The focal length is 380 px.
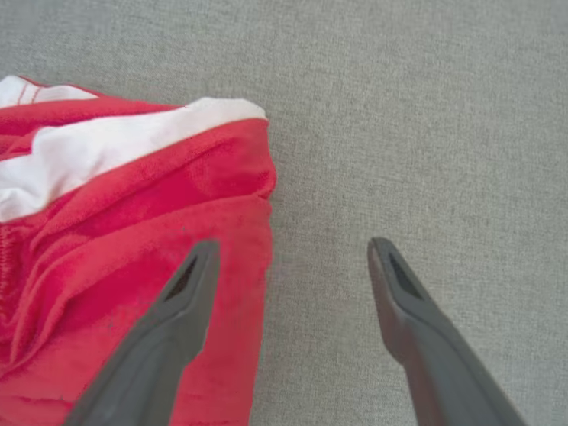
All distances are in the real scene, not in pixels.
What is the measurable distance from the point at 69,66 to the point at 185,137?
0.10m

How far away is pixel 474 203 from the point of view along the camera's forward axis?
0.20 meters

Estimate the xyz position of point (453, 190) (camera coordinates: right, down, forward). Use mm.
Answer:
(92, -12, 200)

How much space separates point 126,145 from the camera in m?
0.14

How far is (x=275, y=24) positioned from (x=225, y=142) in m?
0.10

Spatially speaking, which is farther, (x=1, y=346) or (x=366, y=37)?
(x=366, y=37)

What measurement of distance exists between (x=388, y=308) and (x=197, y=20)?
7.60 inches

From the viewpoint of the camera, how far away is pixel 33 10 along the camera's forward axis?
0.21 meters

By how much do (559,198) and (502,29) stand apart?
0.11m

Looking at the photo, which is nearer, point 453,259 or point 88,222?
point 88,222

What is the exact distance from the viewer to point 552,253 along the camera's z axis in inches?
7.83

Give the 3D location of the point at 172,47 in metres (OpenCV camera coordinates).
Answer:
(-0.061, -0.090, 0.205)

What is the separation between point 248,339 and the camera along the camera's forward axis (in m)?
0.15

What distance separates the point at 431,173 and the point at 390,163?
0.02 metres

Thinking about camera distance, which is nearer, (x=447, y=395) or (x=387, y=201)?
(x=447, y=395)

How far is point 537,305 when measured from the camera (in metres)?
0.19

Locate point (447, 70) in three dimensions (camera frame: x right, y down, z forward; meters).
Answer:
(0.096, -0.084, 0.213)

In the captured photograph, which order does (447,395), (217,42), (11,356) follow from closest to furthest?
(447,395)
(11,356)
(217,42)

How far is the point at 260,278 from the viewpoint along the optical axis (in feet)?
0.51

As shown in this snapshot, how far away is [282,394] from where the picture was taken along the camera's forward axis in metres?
0.19

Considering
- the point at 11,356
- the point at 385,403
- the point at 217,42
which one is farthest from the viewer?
the point at 217,42

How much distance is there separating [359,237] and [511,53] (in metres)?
0.15

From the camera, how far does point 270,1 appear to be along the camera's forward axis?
0.711 ft
